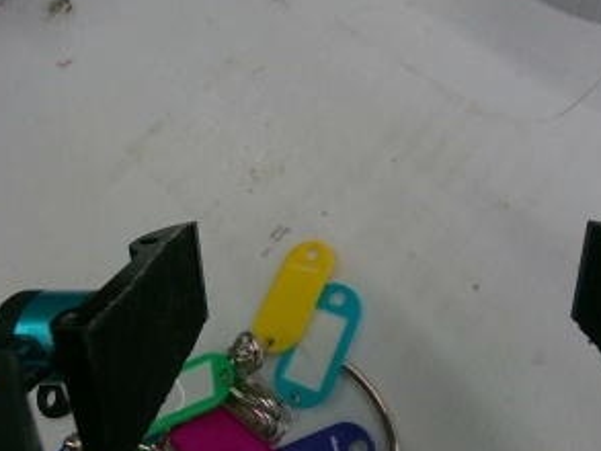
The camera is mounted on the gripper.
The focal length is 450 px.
[INFO] true length of the yellow tag at (279, 324): 46 mm
